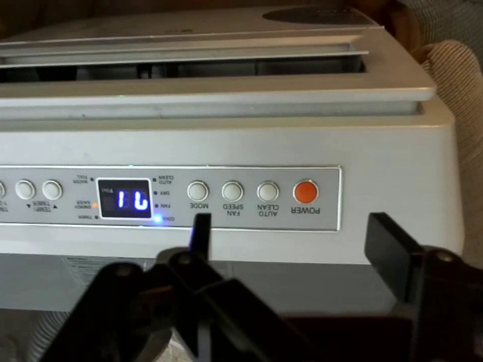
Operator: Should a person facing the camera turn right to look at the display?
Robot: yes
Operator: A robot computes the horizontal offset from the display to the orange button at (305,190) in image pixels, with x increasing rightward. Is that offset positive or negative?
Robot: positive
